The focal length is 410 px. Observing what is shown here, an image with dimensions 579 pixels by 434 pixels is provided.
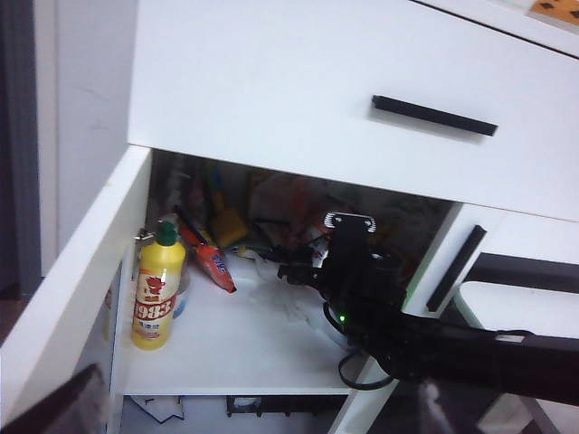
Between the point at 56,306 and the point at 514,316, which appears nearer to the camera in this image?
the point at 56,306

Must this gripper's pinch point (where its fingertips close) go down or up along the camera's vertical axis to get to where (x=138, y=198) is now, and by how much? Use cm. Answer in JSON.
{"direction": "up", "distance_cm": 5.7}

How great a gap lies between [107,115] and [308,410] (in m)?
0.96

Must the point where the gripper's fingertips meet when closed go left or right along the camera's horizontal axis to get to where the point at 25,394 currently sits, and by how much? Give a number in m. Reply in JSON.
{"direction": "left", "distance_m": 0.112}

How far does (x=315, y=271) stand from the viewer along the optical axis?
1.884 ft

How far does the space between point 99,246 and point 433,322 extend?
32.5 centimetres

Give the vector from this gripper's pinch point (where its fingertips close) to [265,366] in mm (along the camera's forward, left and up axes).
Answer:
(625, 46, -222)

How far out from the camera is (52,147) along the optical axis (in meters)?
1.05

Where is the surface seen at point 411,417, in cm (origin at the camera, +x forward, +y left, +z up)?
(78.7, -21.7, -38.0)

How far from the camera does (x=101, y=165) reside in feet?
3.63

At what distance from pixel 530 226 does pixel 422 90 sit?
27.7 centimetres

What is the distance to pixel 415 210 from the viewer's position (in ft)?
3.48

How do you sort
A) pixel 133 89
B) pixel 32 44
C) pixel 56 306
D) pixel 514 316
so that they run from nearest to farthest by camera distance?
pixel 56 306 < pixel 133 89 < pixel 514 316 < pixel 32 44

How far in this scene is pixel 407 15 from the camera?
1.242 feet

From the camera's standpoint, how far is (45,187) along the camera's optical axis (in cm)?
110.2

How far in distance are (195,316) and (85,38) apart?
2.248ft

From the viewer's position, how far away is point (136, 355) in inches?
26.27

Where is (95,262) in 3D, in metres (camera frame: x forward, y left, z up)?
(0.271, 0.133, -0.029)

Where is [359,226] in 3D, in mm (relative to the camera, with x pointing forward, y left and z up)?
(560, -85, -11)

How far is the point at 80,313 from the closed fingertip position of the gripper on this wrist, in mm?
206

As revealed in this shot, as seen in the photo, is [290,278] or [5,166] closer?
[290,278]

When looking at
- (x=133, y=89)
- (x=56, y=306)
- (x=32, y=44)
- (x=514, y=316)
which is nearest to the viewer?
(x=56, y=306)

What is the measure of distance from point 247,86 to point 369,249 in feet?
0.84

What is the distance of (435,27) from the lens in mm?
389

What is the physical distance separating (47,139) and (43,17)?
0.948 feet

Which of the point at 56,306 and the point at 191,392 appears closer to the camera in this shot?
the point at 56,306

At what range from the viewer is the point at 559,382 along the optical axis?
32.2 centimetres
